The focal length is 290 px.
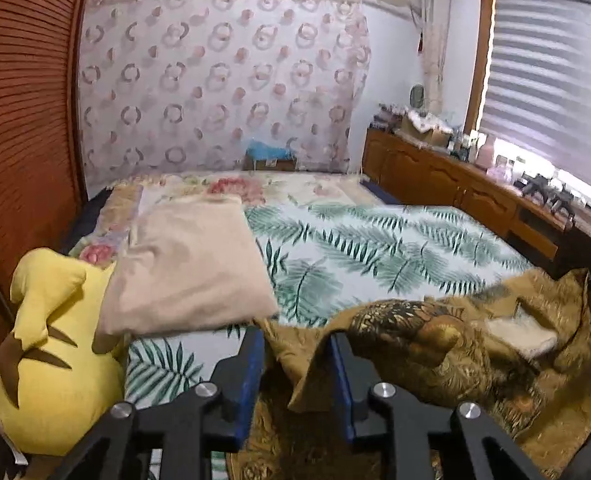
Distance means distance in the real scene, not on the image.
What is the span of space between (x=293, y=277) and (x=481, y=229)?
0.496 metres

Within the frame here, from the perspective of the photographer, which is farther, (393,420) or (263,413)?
(263,413)

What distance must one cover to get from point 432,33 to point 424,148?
1097 millimetres

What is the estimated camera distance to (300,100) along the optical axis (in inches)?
80.77

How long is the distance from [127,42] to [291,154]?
5.101ft

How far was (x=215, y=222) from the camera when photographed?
1.208 feet

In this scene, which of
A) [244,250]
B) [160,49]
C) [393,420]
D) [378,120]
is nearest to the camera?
[393,420]

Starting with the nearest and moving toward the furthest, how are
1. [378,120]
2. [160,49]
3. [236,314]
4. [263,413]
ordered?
[263,413]
[236,314]
[160,49]
[378,120]

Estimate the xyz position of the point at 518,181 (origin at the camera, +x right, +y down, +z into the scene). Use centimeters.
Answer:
(131.6, -37.2, 129.6)

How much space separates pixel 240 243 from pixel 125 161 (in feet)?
6.538

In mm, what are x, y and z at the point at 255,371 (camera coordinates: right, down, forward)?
(-13, 43, 88)

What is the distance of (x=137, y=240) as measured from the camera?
33.1 centimetres

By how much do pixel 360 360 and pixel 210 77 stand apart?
7.072 ft

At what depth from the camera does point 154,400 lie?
17.7 centimetres

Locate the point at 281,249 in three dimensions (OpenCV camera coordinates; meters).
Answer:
(-0.019, 0.013, 0.390)

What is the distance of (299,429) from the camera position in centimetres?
15.2

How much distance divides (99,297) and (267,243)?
329mm

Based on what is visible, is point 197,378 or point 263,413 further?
point 197,378

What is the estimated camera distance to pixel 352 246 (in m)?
0.421

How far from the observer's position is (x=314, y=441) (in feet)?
0.479

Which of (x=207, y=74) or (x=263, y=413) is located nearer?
(x=263, y=413)

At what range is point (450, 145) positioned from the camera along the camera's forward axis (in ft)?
5.860

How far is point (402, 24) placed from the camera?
188.6 centimetres
